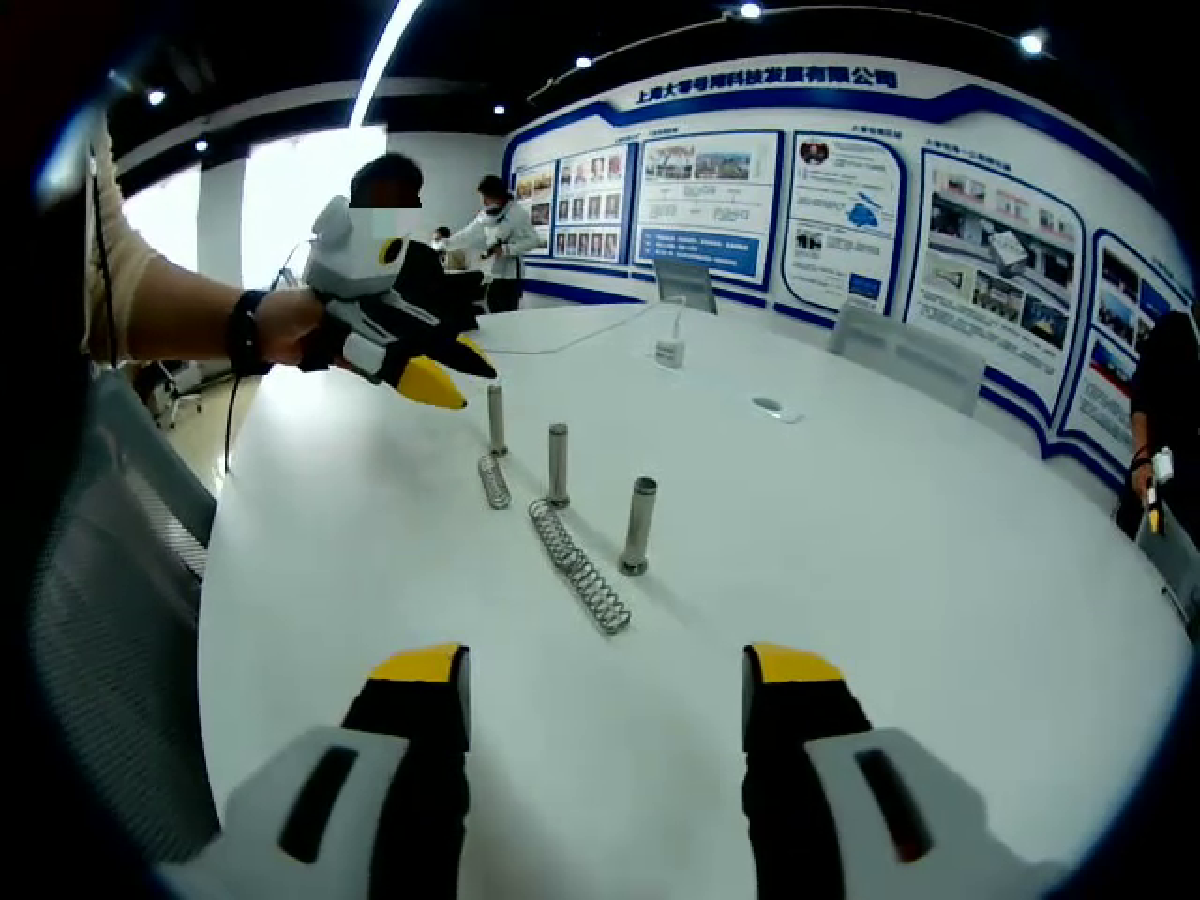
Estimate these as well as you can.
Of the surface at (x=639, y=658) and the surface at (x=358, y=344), the surface at (x=358, y=344) is higher.
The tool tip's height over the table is 4.5 centimeters.
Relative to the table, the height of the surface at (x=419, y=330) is 9.7 centimeters.
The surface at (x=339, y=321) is 12.4 centimeters above the table.
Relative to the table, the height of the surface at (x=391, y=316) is 11.2 centimeters.
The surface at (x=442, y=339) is 8.8 centimeters above the table.
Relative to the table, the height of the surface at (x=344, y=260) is 16.6 centimeters.
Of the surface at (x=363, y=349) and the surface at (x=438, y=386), the surface at (x=363, y=349) is higher.
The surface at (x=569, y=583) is 0.0 centimeters above the table.
